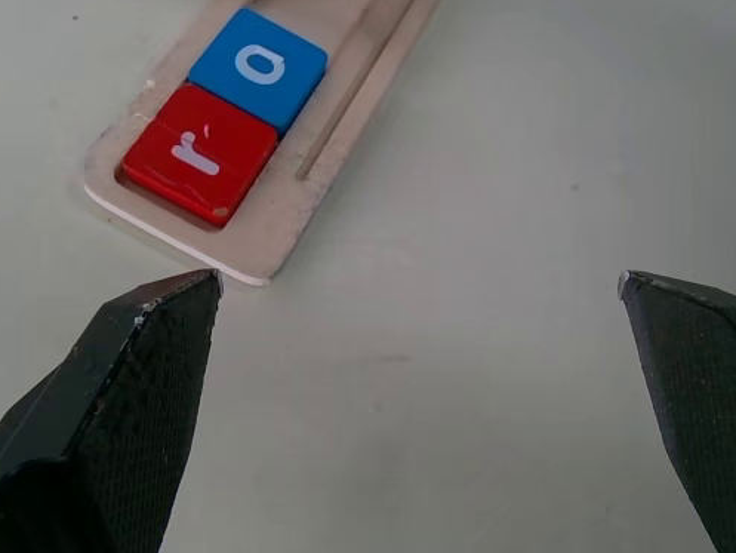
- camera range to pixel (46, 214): 14.4 cm
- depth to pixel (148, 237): 14.9 cm
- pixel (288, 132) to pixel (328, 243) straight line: 3.5 cm
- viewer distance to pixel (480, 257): 17.0 cm
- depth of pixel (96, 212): 14.8 cm
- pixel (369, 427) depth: 14.8 cm
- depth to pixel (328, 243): 16.1 cm
